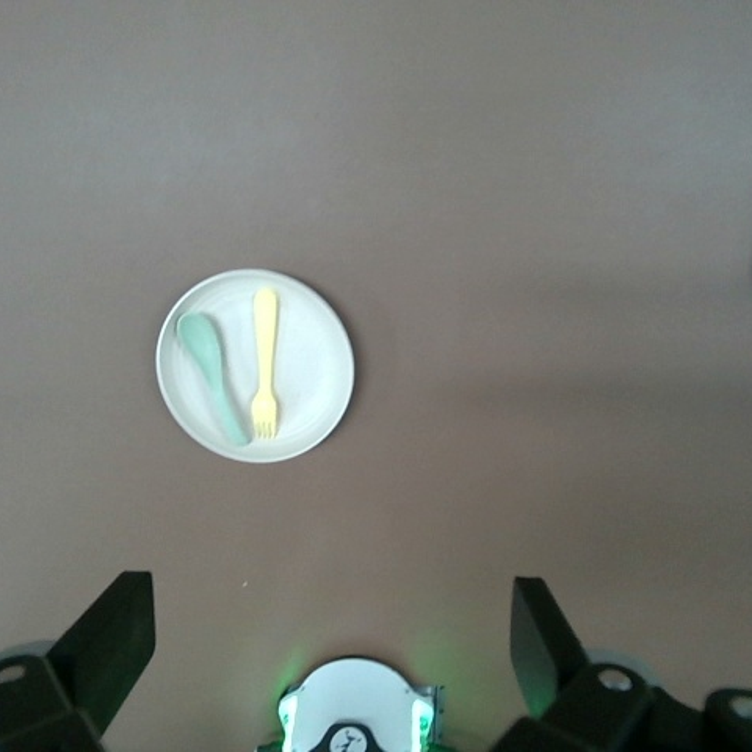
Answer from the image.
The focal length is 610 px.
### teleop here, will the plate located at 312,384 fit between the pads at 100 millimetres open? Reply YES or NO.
NO.

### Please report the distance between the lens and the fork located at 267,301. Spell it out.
Six hundred two millimetres.

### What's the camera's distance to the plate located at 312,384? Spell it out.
Six hundred thirty millimetres.

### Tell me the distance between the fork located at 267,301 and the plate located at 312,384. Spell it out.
Ninety-seven millimetres.

